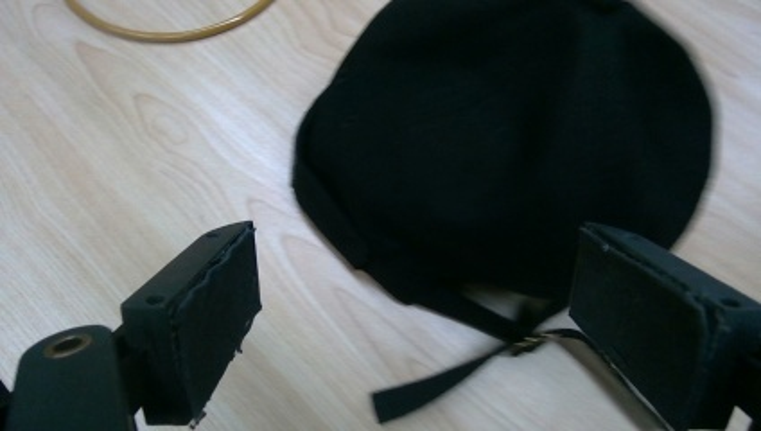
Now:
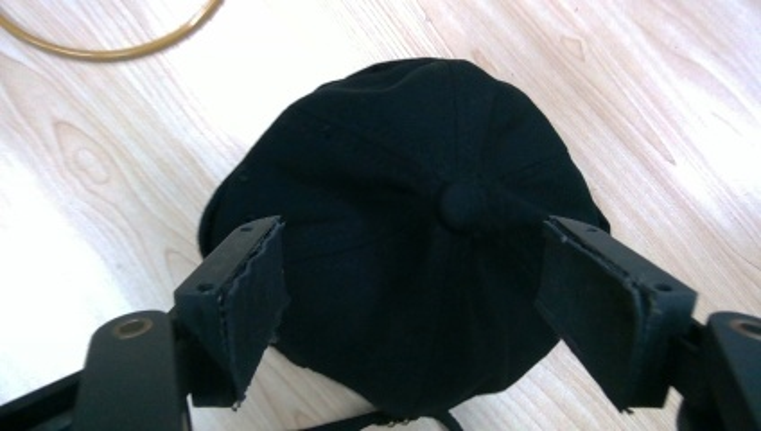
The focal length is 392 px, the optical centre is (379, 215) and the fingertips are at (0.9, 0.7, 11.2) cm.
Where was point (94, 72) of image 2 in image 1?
[171, 52]
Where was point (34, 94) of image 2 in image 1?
[116, 74]
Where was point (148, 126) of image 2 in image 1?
[223, 90]
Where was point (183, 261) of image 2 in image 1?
[266, 208]
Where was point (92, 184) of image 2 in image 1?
[171, 145]
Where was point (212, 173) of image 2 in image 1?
[289, 124]
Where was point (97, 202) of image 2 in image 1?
[177, 160]
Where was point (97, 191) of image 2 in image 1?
[176, 150]
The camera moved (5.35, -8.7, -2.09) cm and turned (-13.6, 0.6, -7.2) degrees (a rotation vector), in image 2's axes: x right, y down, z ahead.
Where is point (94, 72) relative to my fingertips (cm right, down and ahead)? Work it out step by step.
In image 1: (171, 52)
Lens distortion: small
Corrected for the turn = (171, 52) rotated by (13.6, -0.6, 7.2) degrees = (165, -104)
Parallax in y = -104 − 72 = -176 px
Pixels from centre = -104 − 215 = -319 px
Depth = (focal length × move down − pixels from centre × move ahead) / parallax = (392 × (-8.7) − (-319) × (-2.09)) / (-176) = (-3410.4 − 666.71) / (-176) = -4077.11 / (-176) = 23.2 cm
Right of the camera ≈ -17.1 cm
Down from the camera ≈ -8.5 cm
Offset = (right, down, depth) − fingertips = (-17.1, -8.5, 23.2) − (0.9, 0.7, 11.2) = (-18.0, -9.2, 12.0) cm
Between the fingers? no
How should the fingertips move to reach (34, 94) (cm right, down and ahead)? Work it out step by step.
In image 1: (116, 74)
Lens distortion: small
Corrected for the turn = (116, 74) rotated by (13.6, -0.6, 7.2) degrees = (102, -84)
Parallax in y = -84 − 94 = -178 px
Pixels from centre = -84 − 215 = -299 px
Depth = (focal length × move down − pixels from centre × move ahead) / parallax = (392 × (-8.7) − (-299) × (-2.09)) / (-178) = (-3410.4 − 624.91) / (-178) = -4035.31 / (-178) = 22.7 cm
Right of the camera ≈ -20.2 cm
Down from the camera ≈ -7.1 cm
Offset = (right, down, depth) − fingertips = (-20.2, -7.1, 22.7) − (0.9, 0.7, 11.2) = (-21.1, -7.8, 11.5) cm
Between the fingers? no
